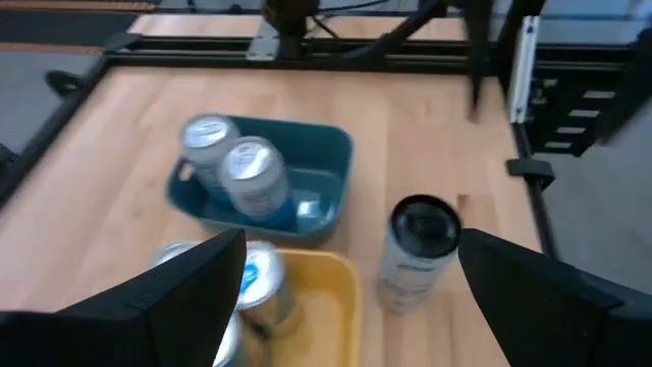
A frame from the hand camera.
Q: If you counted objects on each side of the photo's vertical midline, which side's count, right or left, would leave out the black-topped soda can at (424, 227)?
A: left
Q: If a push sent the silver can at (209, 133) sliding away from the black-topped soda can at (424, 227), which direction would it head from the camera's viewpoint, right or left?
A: left
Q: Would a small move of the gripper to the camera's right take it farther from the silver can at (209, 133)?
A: yes
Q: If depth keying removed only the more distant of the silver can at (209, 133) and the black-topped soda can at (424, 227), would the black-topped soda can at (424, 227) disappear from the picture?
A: no
